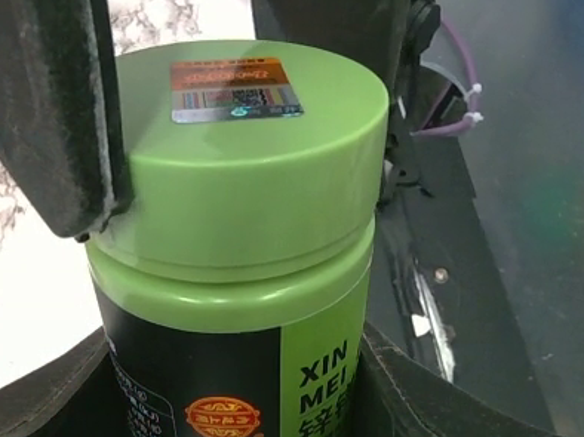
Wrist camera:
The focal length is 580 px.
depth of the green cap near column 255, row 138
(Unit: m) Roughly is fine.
Roughly 0.07 meters from the viewpoint.
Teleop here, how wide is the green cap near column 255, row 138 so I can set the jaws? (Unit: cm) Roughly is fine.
My estimate is 3 centimeters.
